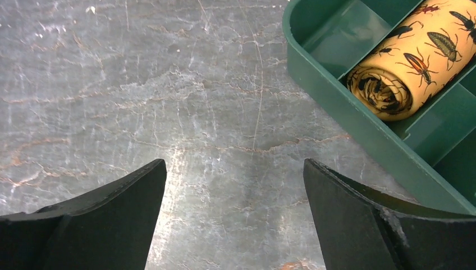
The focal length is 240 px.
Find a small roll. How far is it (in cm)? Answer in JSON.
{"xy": [425, 50], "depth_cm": 16.1}
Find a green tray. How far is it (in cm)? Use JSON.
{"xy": [422, 146], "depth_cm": 23.0}
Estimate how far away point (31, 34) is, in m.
0.294
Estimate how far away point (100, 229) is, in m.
0.077
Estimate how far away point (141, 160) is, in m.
0.261
